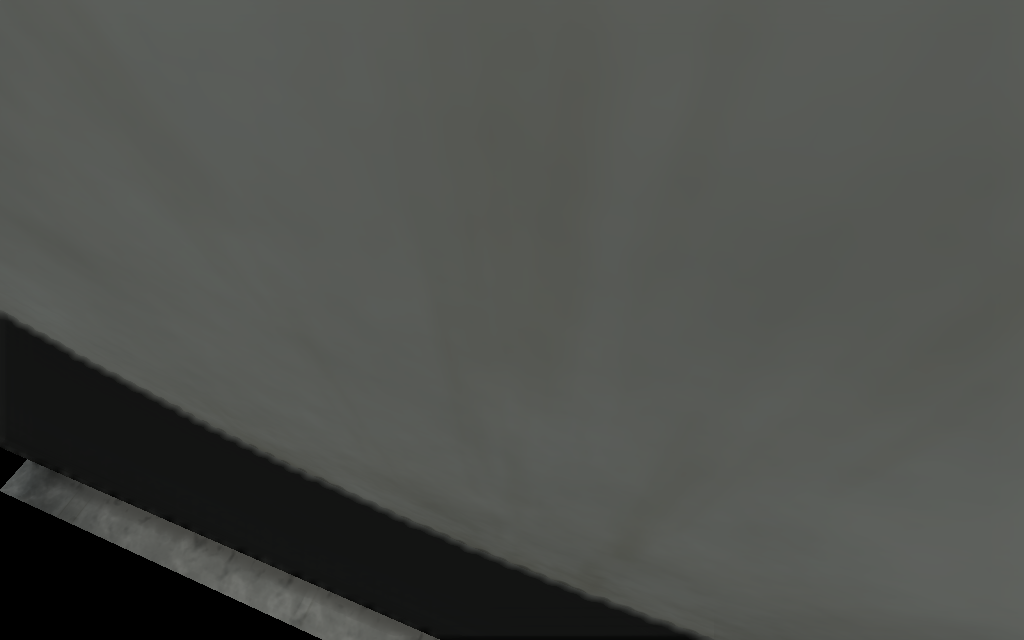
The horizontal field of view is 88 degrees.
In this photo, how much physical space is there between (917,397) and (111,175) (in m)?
0.36

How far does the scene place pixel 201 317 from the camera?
0.38 m

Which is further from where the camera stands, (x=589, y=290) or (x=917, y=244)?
(x=589, y=290)

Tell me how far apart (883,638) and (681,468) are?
0.953 feet

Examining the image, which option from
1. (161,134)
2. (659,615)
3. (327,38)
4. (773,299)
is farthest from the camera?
(659,615)

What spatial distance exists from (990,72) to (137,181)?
312 mm

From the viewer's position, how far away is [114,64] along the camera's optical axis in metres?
0.19

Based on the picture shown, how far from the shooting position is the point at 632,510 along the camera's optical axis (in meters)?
0.39

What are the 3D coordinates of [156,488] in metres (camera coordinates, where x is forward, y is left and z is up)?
(0.069, 0.046, -0.022)

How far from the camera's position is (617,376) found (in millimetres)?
243

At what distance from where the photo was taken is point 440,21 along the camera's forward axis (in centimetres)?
13.4

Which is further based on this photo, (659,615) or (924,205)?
(659,615)

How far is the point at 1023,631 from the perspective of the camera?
31.4cm

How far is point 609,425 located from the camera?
0.29m

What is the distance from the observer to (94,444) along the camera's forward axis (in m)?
0.04

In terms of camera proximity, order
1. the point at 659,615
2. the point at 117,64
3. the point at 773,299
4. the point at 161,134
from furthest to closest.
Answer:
the point at 659,615
the point at 161,134
the point at 117,64
the point at 773,299

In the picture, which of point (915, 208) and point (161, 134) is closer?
point (915, 208)

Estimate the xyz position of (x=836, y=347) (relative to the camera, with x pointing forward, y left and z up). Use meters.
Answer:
(0.178, -0.109, -0.009)

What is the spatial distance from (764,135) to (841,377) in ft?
0.35

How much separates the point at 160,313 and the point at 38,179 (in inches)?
5.33

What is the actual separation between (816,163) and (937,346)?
3.14 inches

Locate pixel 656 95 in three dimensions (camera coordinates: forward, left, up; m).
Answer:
(0.130, -0.035, 0.055)

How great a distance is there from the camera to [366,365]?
1.122 ft
